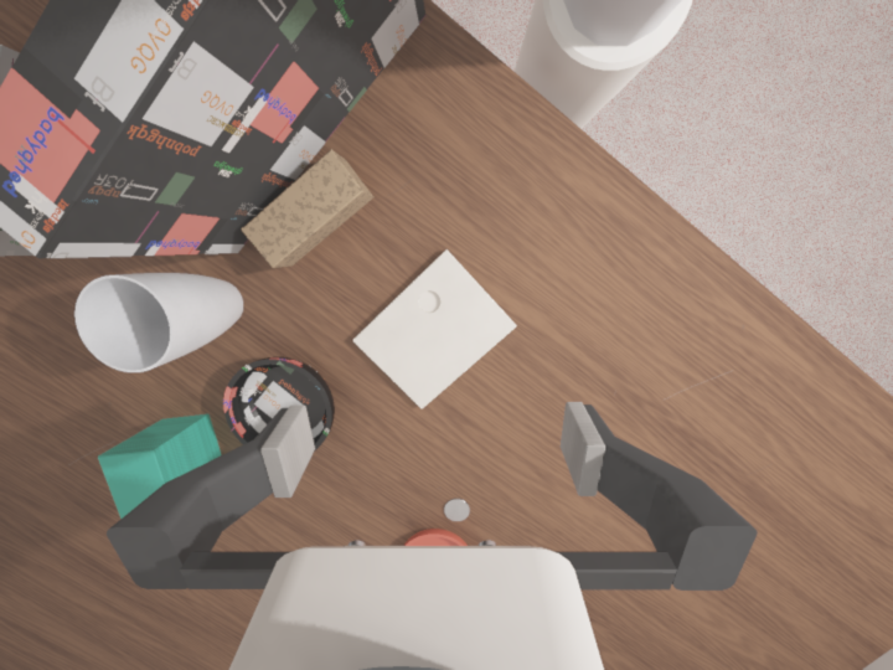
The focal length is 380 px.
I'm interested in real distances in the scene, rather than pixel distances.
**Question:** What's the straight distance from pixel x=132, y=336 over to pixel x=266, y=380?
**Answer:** 91 millimeters

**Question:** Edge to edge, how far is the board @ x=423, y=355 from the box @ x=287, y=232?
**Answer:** 63 millimeters

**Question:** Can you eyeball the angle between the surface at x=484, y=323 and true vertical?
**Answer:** 90°

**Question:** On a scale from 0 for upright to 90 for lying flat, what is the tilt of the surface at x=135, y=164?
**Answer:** 0°

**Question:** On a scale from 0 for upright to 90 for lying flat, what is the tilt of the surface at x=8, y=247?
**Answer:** 0°

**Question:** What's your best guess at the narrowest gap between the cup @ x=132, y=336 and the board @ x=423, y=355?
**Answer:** 87 millimeters

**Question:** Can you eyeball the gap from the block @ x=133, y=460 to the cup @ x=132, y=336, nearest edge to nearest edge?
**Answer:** 70 millimeters

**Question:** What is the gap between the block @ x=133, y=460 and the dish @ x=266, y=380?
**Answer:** 31 millimeters

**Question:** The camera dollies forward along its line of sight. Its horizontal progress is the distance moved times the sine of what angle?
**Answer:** 13°

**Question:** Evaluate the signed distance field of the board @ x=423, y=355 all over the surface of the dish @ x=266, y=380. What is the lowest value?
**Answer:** 37 millimeters

